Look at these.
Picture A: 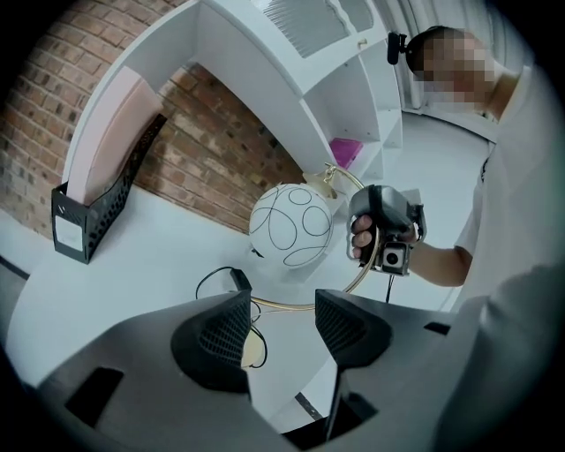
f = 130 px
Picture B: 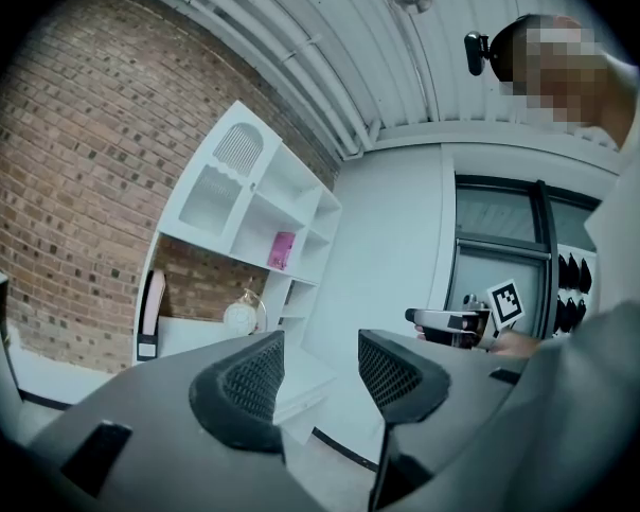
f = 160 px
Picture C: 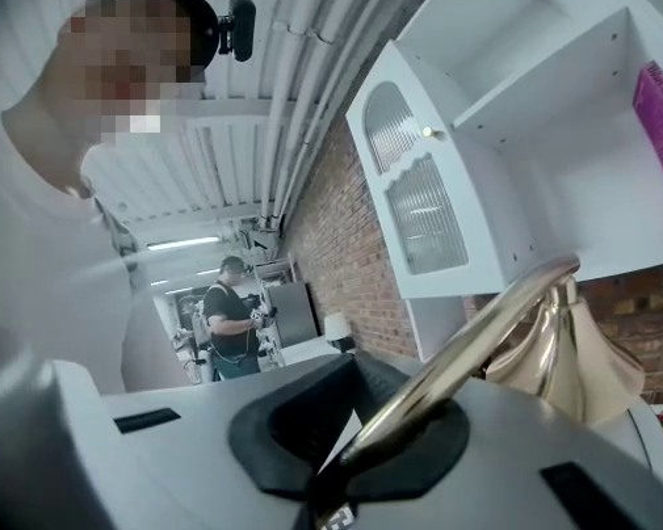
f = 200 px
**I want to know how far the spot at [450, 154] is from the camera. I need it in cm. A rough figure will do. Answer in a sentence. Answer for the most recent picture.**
The range from the camera to the spot at [450, 154] is 30 centimetres.

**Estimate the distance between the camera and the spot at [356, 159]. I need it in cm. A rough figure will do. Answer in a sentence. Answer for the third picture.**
Measured from the camera, the spot at [356, 159] is 115 centimetres away.

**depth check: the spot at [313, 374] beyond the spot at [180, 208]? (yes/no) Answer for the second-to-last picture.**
yes

